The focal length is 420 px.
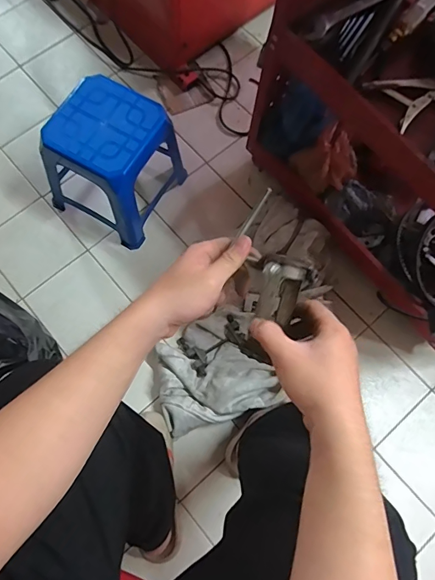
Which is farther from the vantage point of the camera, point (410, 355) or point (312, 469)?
point (410, 355)

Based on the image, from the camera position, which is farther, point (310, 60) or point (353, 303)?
point (353, 303)

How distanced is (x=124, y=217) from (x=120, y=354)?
63.3cm

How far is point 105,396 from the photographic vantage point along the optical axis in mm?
393

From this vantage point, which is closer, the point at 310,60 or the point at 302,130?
the point at 310,60

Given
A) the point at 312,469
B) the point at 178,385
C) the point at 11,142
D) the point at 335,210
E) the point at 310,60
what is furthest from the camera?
the point at 11,142

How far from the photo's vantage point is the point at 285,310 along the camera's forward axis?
0.460 meters

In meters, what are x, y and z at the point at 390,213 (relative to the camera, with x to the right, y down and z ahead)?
(0.415, -0.185, 1.048)

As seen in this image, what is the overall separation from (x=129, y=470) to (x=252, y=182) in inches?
33.31

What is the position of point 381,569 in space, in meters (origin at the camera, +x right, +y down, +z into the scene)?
(0.123, 0.211, 0.318)

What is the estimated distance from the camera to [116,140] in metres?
0.875

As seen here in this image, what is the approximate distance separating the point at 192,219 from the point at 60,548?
850 millimetres

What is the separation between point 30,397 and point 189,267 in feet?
0.642

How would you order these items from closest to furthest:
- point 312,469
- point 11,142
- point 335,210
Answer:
point 312,469, point 335,210, point 11,142

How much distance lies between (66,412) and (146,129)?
2.258 ft

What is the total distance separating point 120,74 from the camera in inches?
49.91

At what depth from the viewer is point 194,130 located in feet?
3.921

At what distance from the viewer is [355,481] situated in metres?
0.339

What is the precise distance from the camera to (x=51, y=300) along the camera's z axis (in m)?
1.020

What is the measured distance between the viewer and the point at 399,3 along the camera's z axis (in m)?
0.838

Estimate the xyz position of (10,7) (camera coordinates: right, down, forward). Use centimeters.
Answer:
(-68.1, -92.3, 134.1)

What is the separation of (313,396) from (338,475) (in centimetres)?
6.5

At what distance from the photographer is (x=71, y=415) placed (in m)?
0.375
